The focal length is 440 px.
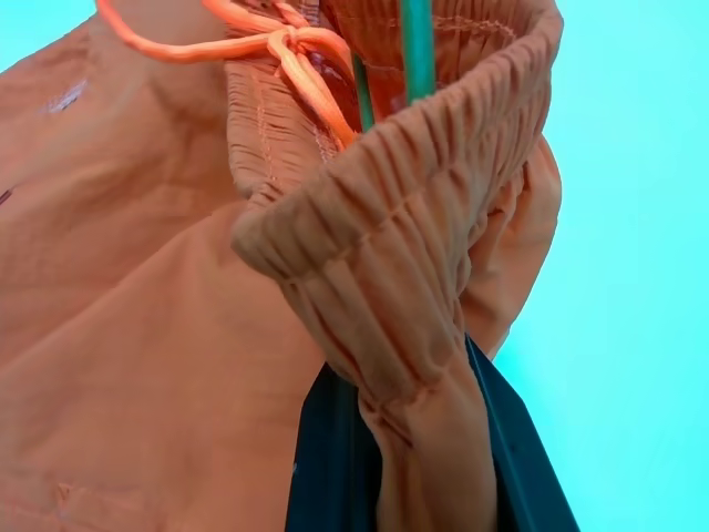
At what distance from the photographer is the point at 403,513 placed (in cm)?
6.1

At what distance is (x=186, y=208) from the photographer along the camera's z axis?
0.497 ft

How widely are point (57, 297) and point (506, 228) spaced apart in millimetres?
137

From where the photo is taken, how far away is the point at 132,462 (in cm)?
11.9

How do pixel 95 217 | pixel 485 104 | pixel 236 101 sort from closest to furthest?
pixel 485 104
pixel 236 101
pixel 95 217

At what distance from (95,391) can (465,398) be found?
0.11 m

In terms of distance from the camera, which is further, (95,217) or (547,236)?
(95,217)

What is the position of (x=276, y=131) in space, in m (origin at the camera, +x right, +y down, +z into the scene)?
(-0.016, -0.029, 0.094)

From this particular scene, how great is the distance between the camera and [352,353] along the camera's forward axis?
6.1 cm

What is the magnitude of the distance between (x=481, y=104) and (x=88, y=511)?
13.8 centimetres

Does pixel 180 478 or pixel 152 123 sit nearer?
pixel 180 478

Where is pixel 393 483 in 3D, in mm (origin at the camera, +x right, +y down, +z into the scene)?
(6, 31, 61)

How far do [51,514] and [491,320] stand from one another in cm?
12.8

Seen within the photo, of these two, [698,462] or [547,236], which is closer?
[547,236]

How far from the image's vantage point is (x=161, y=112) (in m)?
0.16

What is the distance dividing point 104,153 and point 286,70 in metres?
0.09

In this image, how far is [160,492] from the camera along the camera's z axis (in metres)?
0.12

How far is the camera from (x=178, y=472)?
0.12 meters

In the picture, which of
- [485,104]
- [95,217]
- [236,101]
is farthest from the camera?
[95,217]

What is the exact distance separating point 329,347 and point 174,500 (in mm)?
85

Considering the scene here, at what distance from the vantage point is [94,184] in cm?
15.1

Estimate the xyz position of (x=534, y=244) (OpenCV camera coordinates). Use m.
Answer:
(0.046, -0.005, 0.108)

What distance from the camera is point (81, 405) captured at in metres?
0.12
